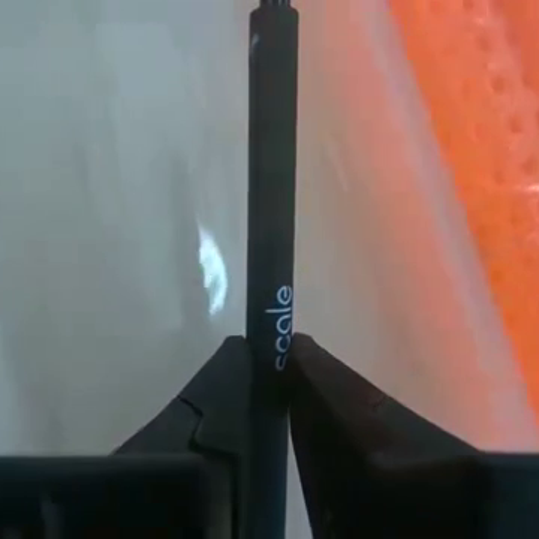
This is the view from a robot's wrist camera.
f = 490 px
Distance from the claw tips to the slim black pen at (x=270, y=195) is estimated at 3.6 centimeters.
